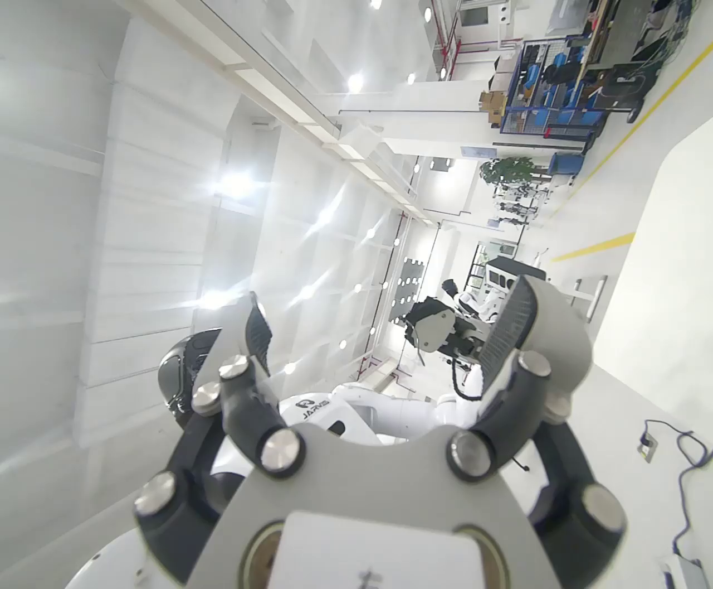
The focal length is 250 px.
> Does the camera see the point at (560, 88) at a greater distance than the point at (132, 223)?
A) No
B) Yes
B)
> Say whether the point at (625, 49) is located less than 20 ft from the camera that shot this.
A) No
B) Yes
B)
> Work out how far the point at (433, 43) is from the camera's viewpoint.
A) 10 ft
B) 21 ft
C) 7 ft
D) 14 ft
B)
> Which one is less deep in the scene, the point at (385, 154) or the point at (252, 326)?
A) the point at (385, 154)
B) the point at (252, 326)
B)
